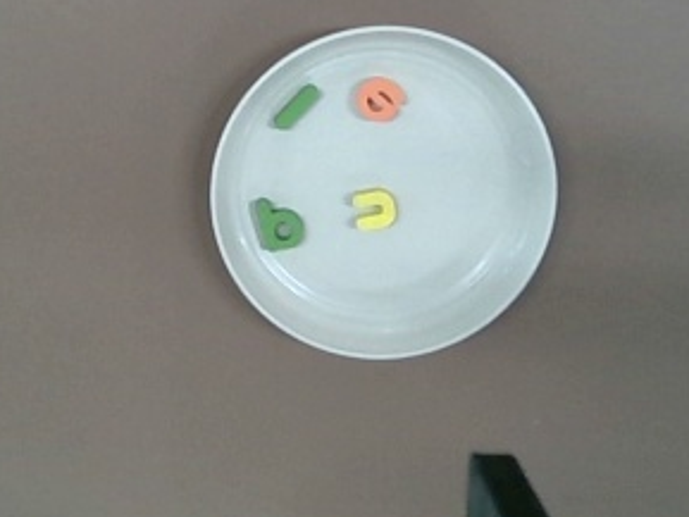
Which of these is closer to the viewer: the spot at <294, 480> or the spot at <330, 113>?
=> The spot at <330, 113>
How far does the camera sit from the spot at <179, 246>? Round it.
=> 22in
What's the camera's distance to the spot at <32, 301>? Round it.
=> 22in
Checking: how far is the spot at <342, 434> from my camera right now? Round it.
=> 24in
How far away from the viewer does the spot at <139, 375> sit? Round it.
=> 23in
